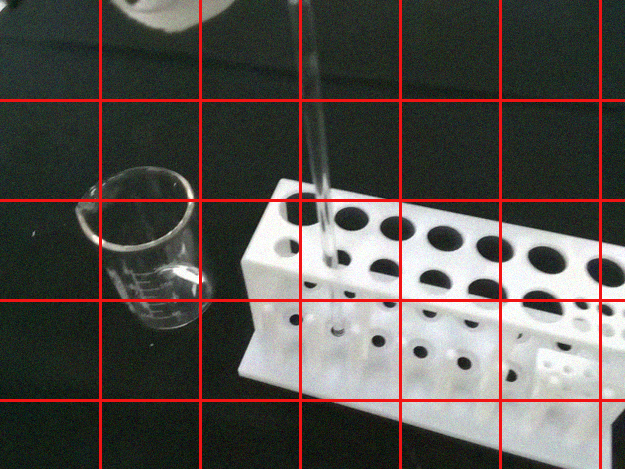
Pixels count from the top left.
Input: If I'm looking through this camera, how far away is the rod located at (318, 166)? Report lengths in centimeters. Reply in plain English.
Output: Estimated at 28.0 cm.
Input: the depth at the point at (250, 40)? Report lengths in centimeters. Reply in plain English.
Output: About 64.5 cm.
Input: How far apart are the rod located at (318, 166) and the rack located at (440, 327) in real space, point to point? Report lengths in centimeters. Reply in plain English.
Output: That's roughly 17.9 cm.
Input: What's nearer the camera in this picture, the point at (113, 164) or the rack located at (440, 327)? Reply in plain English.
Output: It looks like the rack located at (440, 327) is nearer.
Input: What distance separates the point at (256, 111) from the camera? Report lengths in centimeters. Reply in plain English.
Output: About 56.8 cm from the camera.
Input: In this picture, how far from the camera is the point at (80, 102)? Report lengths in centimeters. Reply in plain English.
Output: About 58.6 cm.
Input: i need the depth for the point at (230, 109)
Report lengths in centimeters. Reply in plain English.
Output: Estimated at 57.2 cm.
